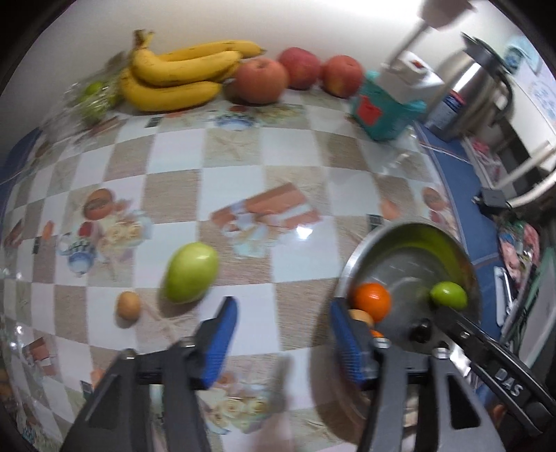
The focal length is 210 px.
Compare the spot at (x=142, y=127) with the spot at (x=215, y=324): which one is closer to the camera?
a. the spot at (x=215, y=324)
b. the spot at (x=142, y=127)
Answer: a
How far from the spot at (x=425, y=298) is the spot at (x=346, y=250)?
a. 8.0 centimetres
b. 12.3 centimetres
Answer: b
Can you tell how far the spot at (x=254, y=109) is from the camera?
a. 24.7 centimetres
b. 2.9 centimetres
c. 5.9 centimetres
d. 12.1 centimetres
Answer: a
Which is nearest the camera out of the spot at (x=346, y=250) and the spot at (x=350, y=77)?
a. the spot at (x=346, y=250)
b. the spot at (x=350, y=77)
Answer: a
